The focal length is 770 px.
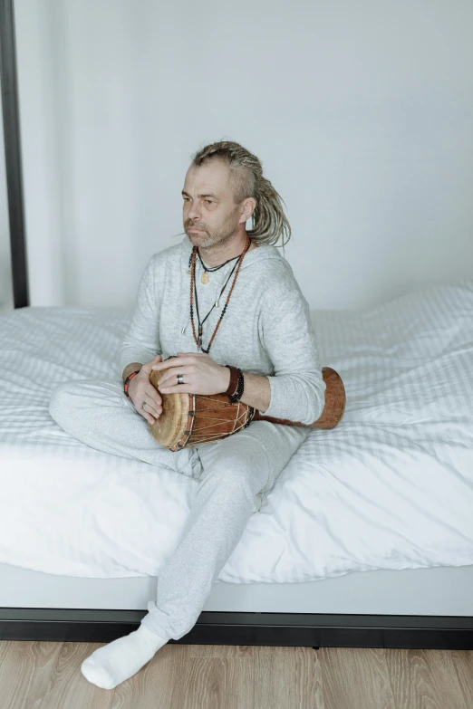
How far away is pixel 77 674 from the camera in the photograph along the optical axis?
1759 millimetres

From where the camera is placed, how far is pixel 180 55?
12.5 feet

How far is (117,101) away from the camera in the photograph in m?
3.91

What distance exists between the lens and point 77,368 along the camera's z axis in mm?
2371

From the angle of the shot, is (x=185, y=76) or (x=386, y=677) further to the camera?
(x=185, y=76)

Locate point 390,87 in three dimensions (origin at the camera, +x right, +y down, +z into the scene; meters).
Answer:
(0.75, -1.30, 3.72)

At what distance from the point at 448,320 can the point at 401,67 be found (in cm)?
176

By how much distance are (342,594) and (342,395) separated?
0.50 metres

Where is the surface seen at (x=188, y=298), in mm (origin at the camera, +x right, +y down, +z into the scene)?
(-131, -152, 2064)

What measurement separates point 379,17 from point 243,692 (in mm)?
3117

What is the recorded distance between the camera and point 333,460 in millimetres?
1854

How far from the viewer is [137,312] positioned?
214 centimetres

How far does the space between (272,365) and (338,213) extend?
2112 mm

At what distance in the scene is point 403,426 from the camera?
6.51 ft

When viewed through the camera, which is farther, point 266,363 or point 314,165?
point 314,165

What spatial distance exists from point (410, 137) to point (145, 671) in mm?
2914

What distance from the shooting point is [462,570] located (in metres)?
1.84

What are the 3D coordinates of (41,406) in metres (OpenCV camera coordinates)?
(-0.53, 0.14, 2.07)

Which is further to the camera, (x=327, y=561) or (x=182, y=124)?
(x=182, y=124)

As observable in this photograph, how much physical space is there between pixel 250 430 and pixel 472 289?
114 cm

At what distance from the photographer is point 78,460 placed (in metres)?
1.83
